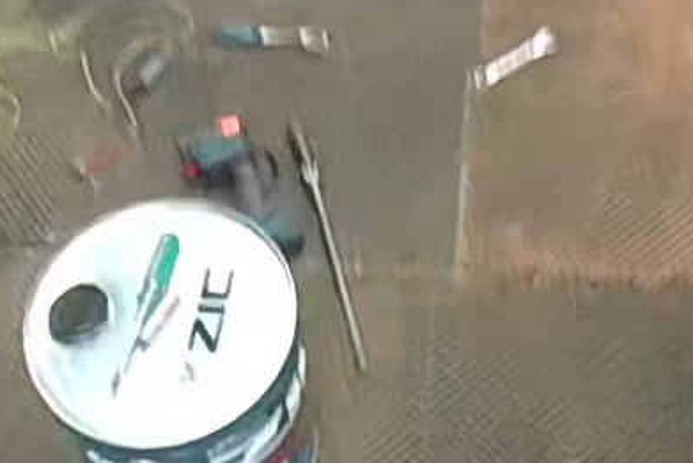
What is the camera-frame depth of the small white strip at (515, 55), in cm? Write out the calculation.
Opposite edges: (473, 80), (557, 36)
Actual size across the line of sight ≈ 16.1 cm
Apparent size = sqrt((557 - 473)^2 + (80 - 36)^2) = 95 px
Focal length ≈ 1040 px
Distance = focal length * actual size / apparent size = 1040 * 16.1 / 95 = 176.3 cm
